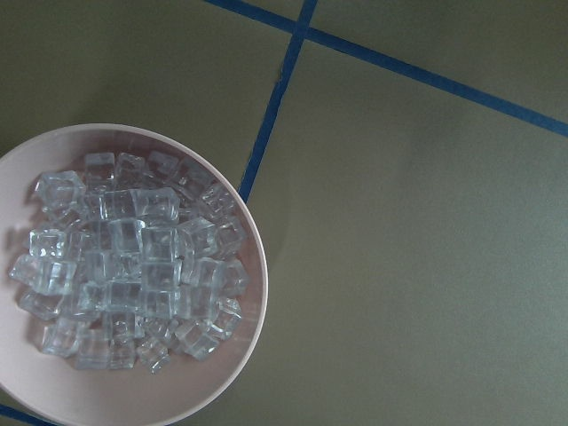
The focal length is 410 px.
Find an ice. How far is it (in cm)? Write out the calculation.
Pixel: (44, 306)
Opposite edges: (18, 301), (58, 309)
Size in the image = sqrt((58 - 18)**2 + (309 - 301)**2) = 41 px
True size ~ 3.0 cm
Distance = focal length * true size / size in the image = 410 * 3.0 / 41 = 30.0 cm
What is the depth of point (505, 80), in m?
0.341
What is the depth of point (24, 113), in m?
0.342
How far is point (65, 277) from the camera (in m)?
0.298
